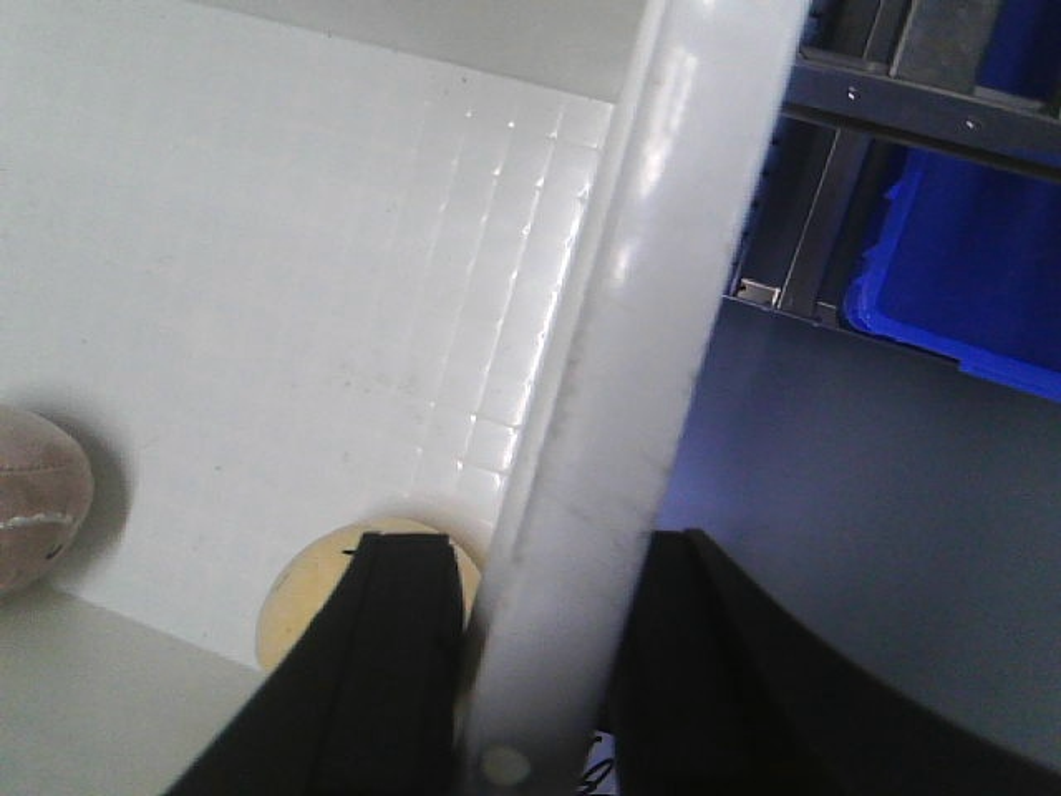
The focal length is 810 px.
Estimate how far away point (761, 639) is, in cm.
8.4
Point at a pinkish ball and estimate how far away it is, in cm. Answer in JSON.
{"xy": [45, 476], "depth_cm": 31.9}
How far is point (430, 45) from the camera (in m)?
0.314
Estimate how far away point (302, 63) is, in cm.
33.3
